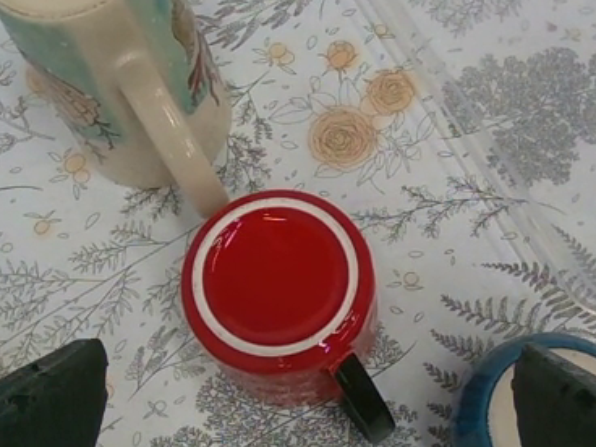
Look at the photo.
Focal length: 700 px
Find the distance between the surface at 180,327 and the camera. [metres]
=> Roughly 0.372m from the viewpoint.
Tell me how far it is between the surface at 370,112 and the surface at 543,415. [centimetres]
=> Roughly 30.3cm.
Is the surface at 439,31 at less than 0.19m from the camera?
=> no
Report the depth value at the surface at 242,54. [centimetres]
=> I'd estimate 43.3cm.
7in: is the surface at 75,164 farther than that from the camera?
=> yes
